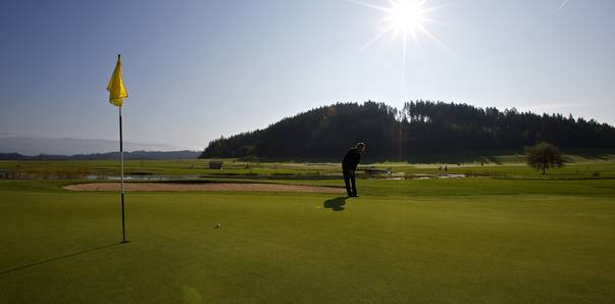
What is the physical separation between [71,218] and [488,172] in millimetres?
76090

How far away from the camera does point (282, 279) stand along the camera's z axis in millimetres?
5523

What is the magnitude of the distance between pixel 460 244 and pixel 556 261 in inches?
71.7

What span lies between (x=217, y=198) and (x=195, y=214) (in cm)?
673

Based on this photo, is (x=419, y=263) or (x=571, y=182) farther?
(x=571, y=182)

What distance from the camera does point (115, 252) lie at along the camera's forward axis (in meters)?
7.04

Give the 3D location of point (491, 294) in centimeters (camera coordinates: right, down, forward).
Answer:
(256, 198, 490)

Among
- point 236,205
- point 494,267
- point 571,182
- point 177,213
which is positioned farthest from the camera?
point 571,182

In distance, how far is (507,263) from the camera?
637 cm

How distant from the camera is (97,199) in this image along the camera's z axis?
685 inches

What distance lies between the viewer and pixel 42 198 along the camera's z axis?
17.1 m

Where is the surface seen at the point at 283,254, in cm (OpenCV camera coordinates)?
(-48, 201, 691)

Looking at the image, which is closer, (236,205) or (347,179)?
(236,205)

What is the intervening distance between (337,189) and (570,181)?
1246 inches

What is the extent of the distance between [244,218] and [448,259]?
6592 millimetres

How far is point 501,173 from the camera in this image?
226 feet

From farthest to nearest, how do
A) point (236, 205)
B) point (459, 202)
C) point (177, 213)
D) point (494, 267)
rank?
point (459, 202)
point (236, 205)
point (177, 213)
point (494, 267)

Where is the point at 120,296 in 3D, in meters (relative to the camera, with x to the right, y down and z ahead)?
(-2.56, 1.98, 4.82)

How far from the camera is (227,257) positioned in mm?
6715

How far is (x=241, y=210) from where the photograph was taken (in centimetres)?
1313

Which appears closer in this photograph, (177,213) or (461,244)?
(461,244)

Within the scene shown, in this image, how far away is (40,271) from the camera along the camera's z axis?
5812 millimetres

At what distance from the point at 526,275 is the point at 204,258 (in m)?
5.57
